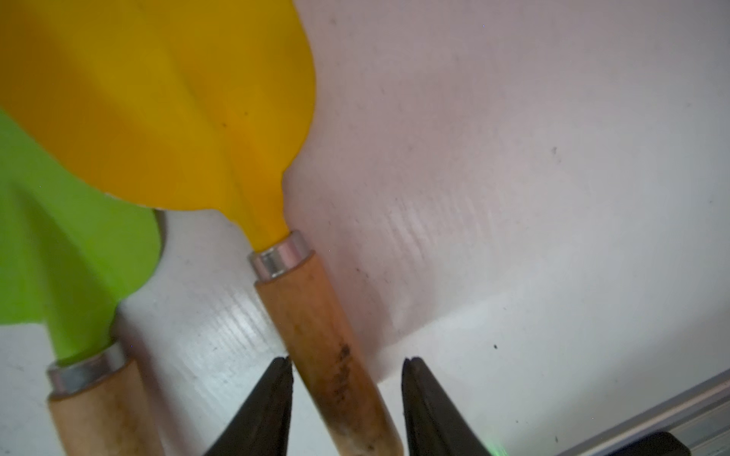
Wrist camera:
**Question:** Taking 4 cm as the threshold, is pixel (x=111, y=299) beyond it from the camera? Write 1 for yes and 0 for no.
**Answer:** 1

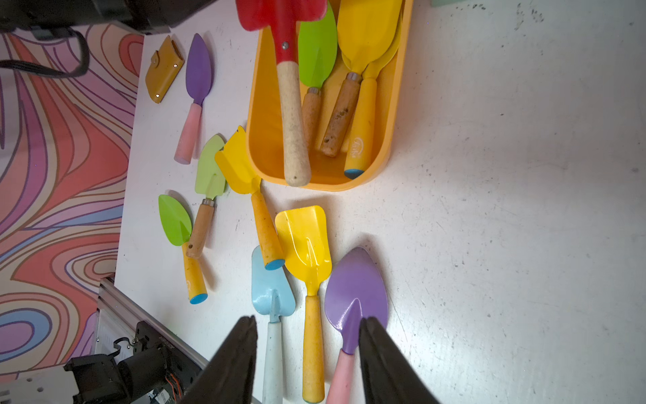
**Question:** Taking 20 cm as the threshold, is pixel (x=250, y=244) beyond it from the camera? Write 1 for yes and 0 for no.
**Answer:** 1

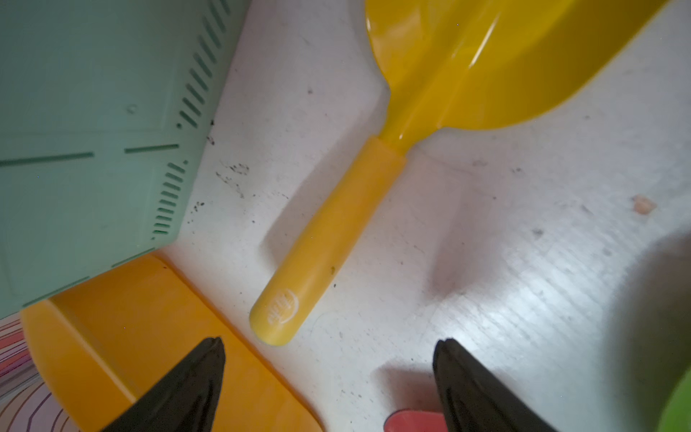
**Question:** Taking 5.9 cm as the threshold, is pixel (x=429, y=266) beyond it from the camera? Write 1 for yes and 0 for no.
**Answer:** 1

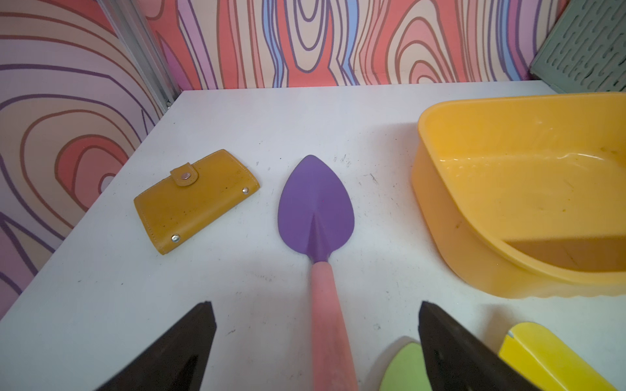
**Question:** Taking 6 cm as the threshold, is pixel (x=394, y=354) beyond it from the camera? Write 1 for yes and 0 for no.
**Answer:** 1

